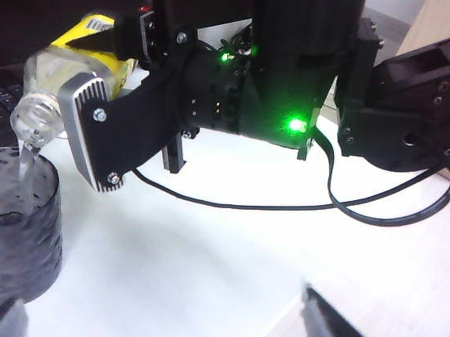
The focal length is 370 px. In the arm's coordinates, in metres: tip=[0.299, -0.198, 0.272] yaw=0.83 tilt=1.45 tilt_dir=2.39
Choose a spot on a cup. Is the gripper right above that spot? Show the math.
Cup: at (0, 233)
Where the gripper would land: below the picture
Error right in the picture ≈ -0.100 m
Error up in the picture ≈ 0.099 m
Picture right, in the arm's axes = (cos(yaw), sin(yaw)) = (cos(0.83), sin(0.83)) = (0.675, 0.738)
Picture up, in the arm's axes = (-sin(yaw), cos(yaw)) = (-0.738, 0.675)
Move = error right × picture right + error up × picture up = -0.100 × (0.675, 0.738) + 0.099 × (-0.738, 0.675) = (-0.141, -0.007) m
Goal = tip + move = (0.299, -0.198) + (-0.141, -0.007) = (0.158, -0.205) m
Length of the move = √((-0.141)² + (-0.007)²) = 0.141 m
Lined up (within 0.02 m)? 0.141 ≥ 0.02, so no
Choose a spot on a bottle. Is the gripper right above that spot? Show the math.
Bottle: at (65, 64)
Where the gripper would land: below the picture
Error right in the picture ≈ -0.081 m
Error up in the picture ≈ 0.178 m
Picture right, in the arm's axes = (cos(yaw), sin(yaw)) = (cos(0.83), sin(0.83)) = (0.675, 0.738)
Picture up, in the arm's axes = (-sin(yaw), cos(yaw)) = (-0.738, 0.675)
Move = error right × picture right + error up × picture up = -0.081 × (0.675, 0.738) + 0.178 × (-0.738, 0.675) = (-0.186, 0.060) m
Goal = tip + move = (0.299, -0.198) + (-0.186, 0.060) = (0.113, -0.138) m
Length of the move = √((-0.186)² + 0.060²) = 0.195 m
Lined up (within 0.02 m)? 0.195 ≥ 0.02, so no
